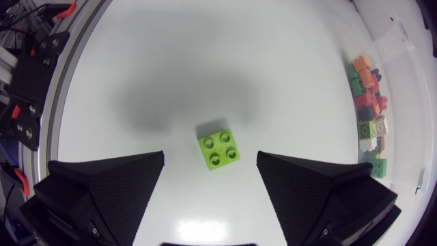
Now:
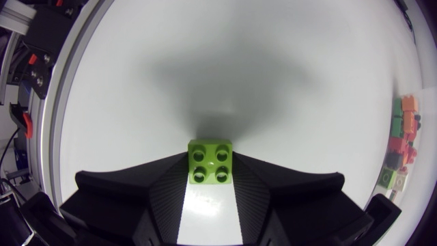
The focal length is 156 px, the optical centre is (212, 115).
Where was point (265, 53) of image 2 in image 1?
[222, 68]
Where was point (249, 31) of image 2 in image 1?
[206, 54]
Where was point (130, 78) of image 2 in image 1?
[116, 115]
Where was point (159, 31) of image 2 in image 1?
[132, 70]
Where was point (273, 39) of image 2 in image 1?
[226, 55]
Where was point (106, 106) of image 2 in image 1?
[99, 146]
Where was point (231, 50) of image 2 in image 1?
[195, 73]
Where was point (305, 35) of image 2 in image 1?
[251, 43]
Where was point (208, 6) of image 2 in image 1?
[168, 41]
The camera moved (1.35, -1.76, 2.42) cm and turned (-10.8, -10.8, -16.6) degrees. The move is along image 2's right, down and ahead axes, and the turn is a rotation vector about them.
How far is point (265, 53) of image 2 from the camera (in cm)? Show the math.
Same point in image 1: (222, 68)
Lens distortion: too large to triangulate
Estimated depth ≈ 13.4 cm
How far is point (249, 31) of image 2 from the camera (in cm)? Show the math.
Same point in image 1: (206, 54)
Lens distortion: too large to triangulate
Estimated depth ≈ 13.4 cm
